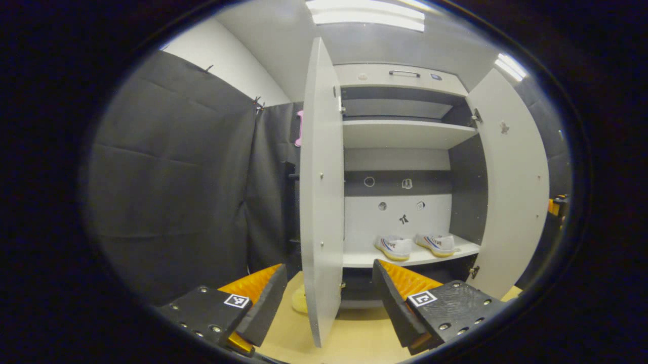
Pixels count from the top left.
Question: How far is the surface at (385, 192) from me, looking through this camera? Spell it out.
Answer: Sixty-eight centimetres.

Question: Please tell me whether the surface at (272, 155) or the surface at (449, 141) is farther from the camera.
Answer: The surface at (272, 155).

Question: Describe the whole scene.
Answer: A tall white cabinet with a grey interior stands with its doors open, holding a pair of light-coloured shoes on one of its shelves. Dark fabric hangs to its left, and bright lights shine from the ceiling. Two black gripper fingers with orange parts and square markers reach in from the bottom.

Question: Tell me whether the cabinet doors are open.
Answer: Yes, the cabinet doors are open.

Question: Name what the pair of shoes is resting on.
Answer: A white shelf inside the cabinet

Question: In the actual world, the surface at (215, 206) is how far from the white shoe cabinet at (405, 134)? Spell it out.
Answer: One hundred six centimetres.

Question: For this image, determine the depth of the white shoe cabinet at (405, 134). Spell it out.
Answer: Fifty centimetres.

